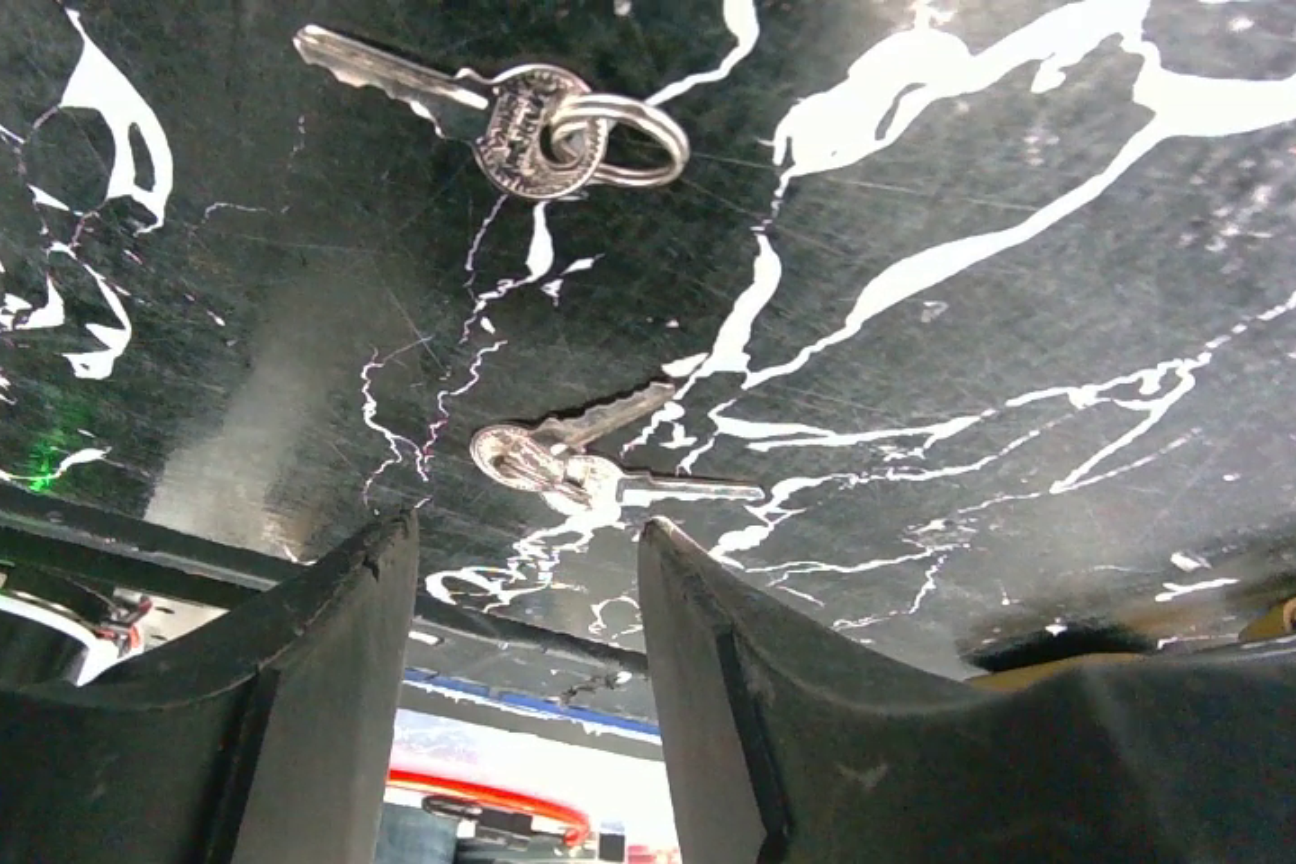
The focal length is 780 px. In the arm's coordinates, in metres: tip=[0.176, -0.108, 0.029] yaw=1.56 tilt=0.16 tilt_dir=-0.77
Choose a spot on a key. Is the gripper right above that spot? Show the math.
Key: at (614, 486)
Where the gripper would land: (531, 467)
Error right in the image ≈ 0.017 m
Error up in the image ≈ -0.006 m
Image right, in the arm's axes = (cos(yaw), sin(yaw)) = (cos(1.56), sin(1.56)) = (0.011, 1.000)
Image up, in the arm's axes = (-sin(yaw), cos(yaw)) = (-1.000, 0.011)
Move = error right × image right + error up × image up = 0.017 × (0.011, 1.000) + (-0.006) × (-1.000, 0.011) = (0.006, 0.017) m
Goal = tip + move = (0.176, -0.108) + (0.006, 0.017) = (0.182, -0.091) m
Length of the move = √(0.006² + 0.017²) = 0.018 m
Lined up (within 0.02 m)? 0.018 < 0.02, so yes
